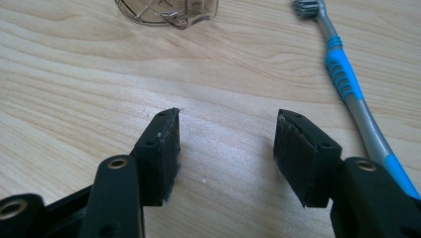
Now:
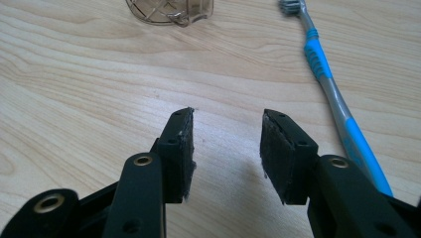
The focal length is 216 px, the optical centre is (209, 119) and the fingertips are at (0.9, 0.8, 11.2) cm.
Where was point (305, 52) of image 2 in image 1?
[326, 64]
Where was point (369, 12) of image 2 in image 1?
[397, 17]
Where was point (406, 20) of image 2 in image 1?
out of view
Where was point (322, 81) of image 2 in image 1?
[349, 103]
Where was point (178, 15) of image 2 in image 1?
[174, 14]
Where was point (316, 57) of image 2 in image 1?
[342, 71]
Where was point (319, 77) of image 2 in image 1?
[345, 97]
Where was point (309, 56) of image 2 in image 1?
[332, 69]
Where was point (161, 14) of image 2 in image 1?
[154, 13]
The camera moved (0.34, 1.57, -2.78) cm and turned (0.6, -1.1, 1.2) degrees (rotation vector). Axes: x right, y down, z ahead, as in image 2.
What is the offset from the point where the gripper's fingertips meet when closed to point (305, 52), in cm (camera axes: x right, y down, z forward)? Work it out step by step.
In image 1: (326, 64)
Lens distortion: small
Without the rotation = (326, 64) rotated by (-0.6, 1.1, -1.2) degrees = (330, 63)
Parallax in x = 330 - 305 = 25 px
Pixels from centre = 330 - 209 = 121 px
Depth = (focal length × move right - pixels from centre × move ahead) / parallax = (216 × 0.34 - 121 × (-2.78)) / 25 = (73.44 - (-336.38)) / 25 = 409.82 / 25 = 16.4 cm
Right of the camera = (x - centre x) × depth / focal length = (305 - 209) × 16.4 / 216 = 7.3 cm
Down from the camera = (y - centre y) × depth / focal length = (52 - 119) × 16.4 / 216 = -5.1 cm
From the fingertips = (right, down, depth) - fingertips = (7.3, -5.1, 16.4) - (0.9, 0.8, 11.2) = (6.4, -5.9, 5.2) cm
Between the fingers? no
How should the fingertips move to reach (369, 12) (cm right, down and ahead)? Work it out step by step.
In image 1: (397, 17)
Lens distortion: small
Without the rotation = (397, 17) rotated by (-0.6, 1.1, -1.2) degrees = (401, 14)
Parallax in x = 401 - 369 = 32 px
Pixels from centre = 401 - 209 = 192 px
Depth = (focal length × move right - pixels from centre × move ahead) / parallax = (216 × 0.34 - 192 × (-2.78)) / 32 = (73.44 - (-533.76)) / 32 = 607.2 / 32 = 19.0 cm
Right of the camera ≈ 14.3 cm
Down from the camera ≈ -9.5 cm
From the fingertips = (right, down, depth) - fingertips = (14.3, -9.5, 19.0) - (0.9, 0.8, 11.2) = (13.4, -10.3, 7.8) cm
Between the fingers? no
